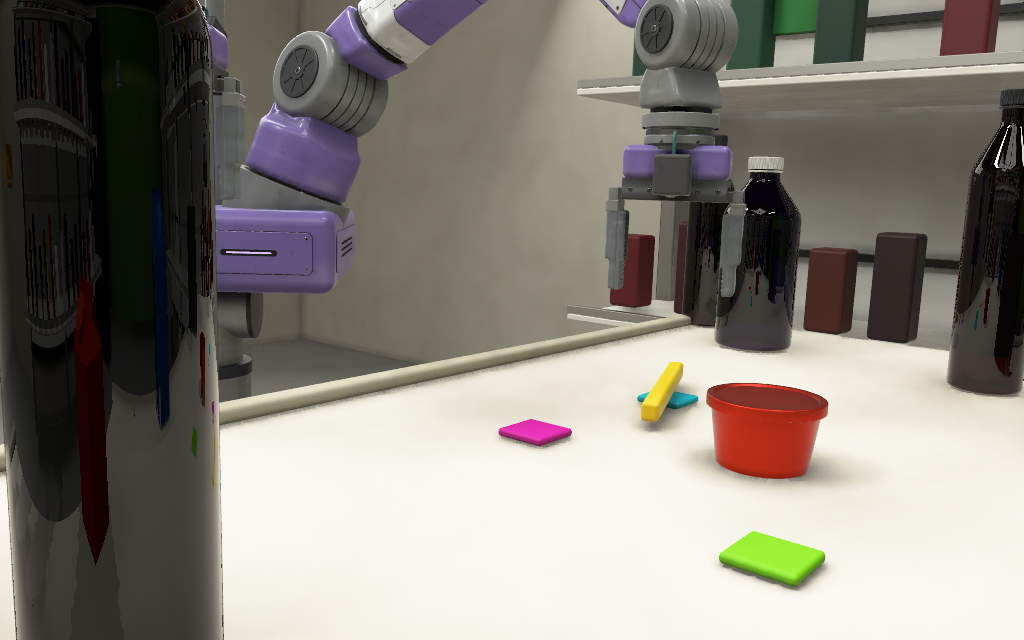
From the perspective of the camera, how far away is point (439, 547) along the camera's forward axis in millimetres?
492

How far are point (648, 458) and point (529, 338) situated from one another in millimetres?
3547

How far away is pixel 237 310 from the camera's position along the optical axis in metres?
1.121

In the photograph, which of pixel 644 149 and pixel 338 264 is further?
pixel 338 264

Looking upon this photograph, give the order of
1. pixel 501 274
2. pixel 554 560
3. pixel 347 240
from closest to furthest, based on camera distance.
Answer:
pixel 554 560 → pixel 347 240 → pixel 501 274

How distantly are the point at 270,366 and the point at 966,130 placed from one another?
3.448 meters

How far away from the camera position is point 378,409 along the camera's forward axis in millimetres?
789

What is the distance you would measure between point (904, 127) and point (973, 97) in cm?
31.9

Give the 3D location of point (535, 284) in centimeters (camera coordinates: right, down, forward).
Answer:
(11.5, -17.4, 416.0)

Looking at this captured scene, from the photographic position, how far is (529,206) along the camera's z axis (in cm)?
413.7

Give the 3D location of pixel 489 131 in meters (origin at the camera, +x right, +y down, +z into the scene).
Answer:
(-0.113, -0.945, 4.252)

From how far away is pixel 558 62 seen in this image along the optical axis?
3946mm

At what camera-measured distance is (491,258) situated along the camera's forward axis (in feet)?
14.191

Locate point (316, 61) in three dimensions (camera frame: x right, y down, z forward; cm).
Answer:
(-23.9, -31.6, 103.8)

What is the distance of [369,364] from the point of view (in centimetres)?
468.6

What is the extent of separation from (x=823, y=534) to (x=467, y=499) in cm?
22.8

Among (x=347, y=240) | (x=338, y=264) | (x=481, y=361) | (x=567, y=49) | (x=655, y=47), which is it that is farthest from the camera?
(x=567, y=49)

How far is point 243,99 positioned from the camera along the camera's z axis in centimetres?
69.0

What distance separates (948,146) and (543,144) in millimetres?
1975

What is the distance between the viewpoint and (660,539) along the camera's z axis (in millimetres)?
514

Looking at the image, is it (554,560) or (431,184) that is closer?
(554,560)

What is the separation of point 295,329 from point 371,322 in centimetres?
67.6
